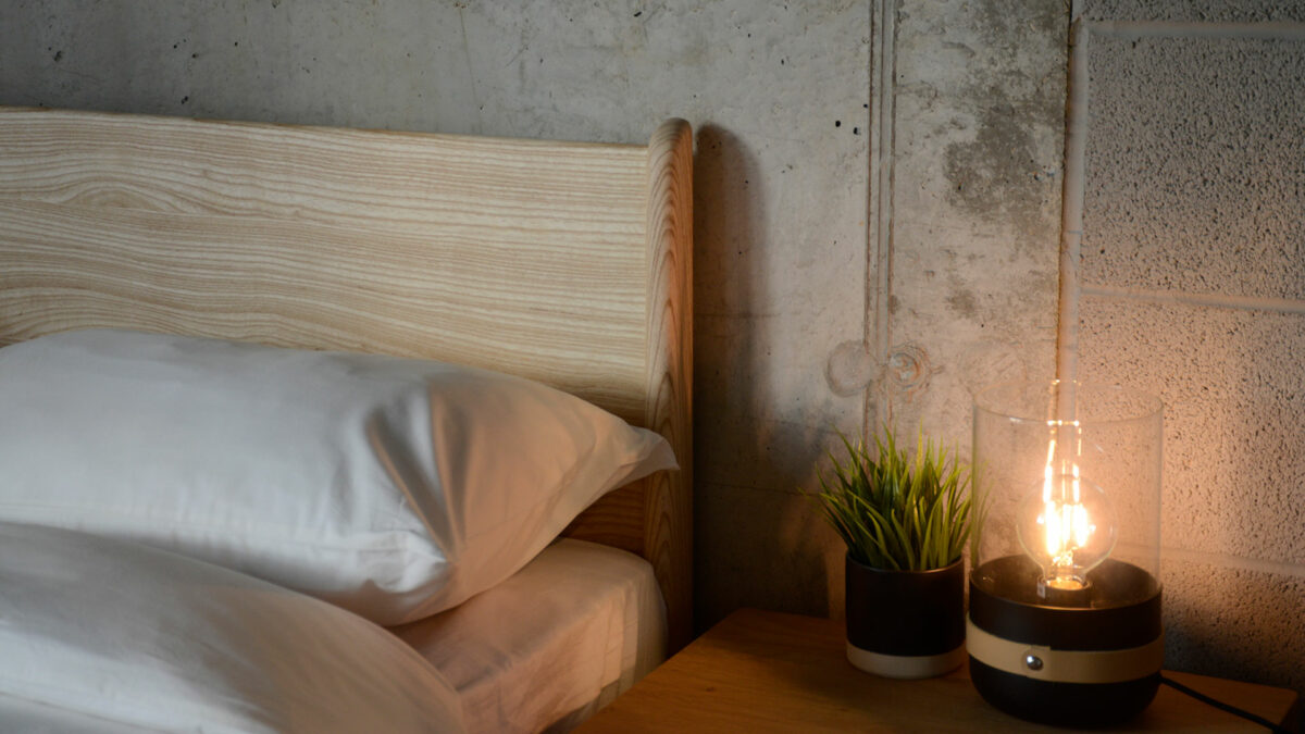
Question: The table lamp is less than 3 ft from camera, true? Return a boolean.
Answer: False

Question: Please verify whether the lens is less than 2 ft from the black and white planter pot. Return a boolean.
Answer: False

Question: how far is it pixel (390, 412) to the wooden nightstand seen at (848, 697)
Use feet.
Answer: 1.3 ft

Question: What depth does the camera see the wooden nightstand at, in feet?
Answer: 4.3 ft

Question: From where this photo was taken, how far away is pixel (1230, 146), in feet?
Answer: 4.2 ft

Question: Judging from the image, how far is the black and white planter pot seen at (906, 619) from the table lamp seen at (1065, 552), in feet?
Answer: 0.4 ft

